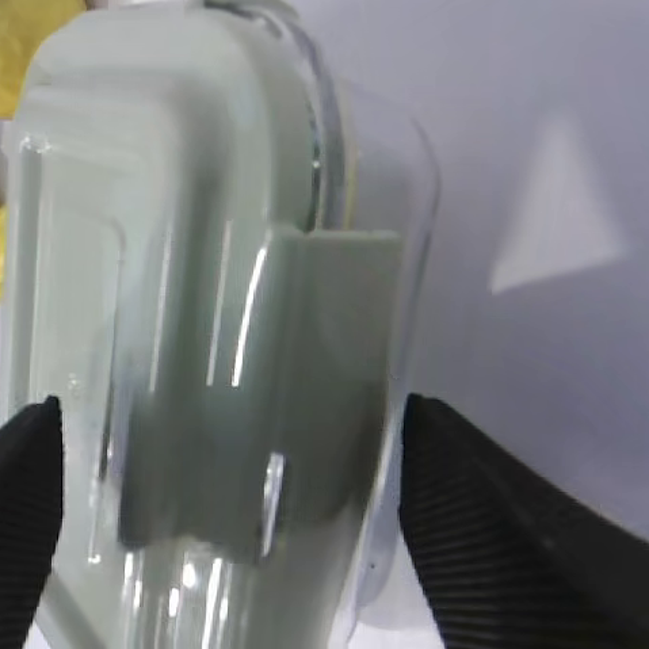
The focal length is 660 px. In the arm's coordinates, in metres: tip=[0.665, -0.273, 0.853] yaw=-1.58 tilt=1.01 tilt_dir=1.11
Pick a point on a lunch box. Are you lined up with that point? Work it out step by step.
Lunch box: at (206, 340)
Where the gripper would land if lowered straight down: (228, 440)
Error right in the picture ≈ 0.013 m (measured in the arm's xy plane; from this camera angle, the point appears left of the landing spot)
Error up in the picture ≈ 0.020 m
Picture right, in the arm's axes = (cos(yaw), sin(yaw)) = (cos(-1.58), sin(-1.58)) = (-0.009, -1.000)
Picture up, in the arm's axes = (-sin(yaw), cos(yaw)) = (1.000, -0.009)
Move = error right × picture right + error up × picture up = 0.013 × (-0.009, -1.000) + 0.020 × (1.000, -0.009) = (0.020, -0.013) m
Target = tip + move = (0.665, -0.273) + (0.020, -0.013) = (0.685, -0.286) m
Length of the move = √(0.020² + (-0.013)²) = 0.024 m
Lined up (within 0.02 m)? 0.024 ≥ 0.02, so no
